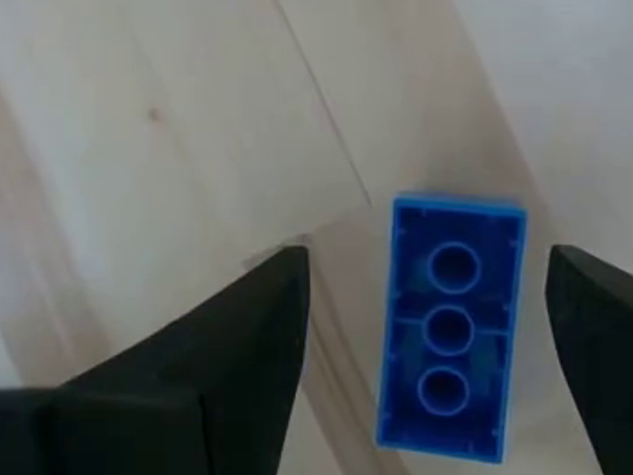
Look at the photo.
The side offset from the fingertips to the blue block near (450, 321) works out to 0.007 m right.
The remaining forward travel before the fingers are even with the blue block near (450, 321) is 0.027 m.
The up/down offset of the blue block near (450, 321) from the tool axis, in the gripper frame, is 0.030 m down.
